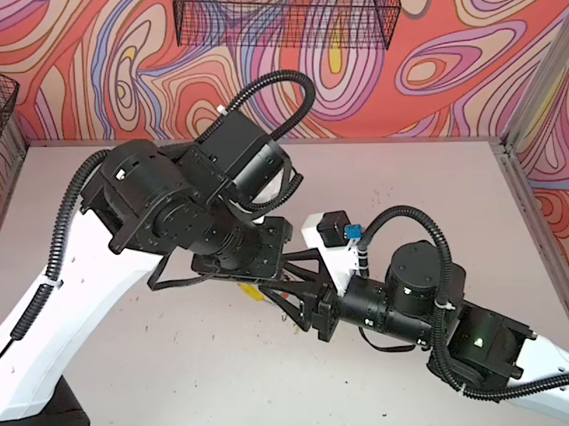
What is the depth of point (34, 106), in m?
1.196
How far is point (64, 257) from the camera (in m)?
0.394
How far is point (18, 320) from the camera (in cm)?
40.1
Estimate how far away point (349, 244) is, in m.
0.557
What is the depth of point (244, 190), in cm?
44.6
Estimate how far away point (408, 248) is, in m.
0.530
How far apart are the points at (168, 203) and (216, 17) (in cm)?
76.7
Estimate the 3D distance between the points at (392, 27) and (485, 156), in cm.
55.5
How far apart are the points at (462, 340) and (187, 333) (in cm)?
52.9
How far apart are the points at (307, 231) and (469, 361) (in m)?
0.207
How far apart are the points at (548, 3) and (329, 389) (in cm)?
85.4
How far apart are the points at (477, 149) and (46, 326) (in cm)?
117.3
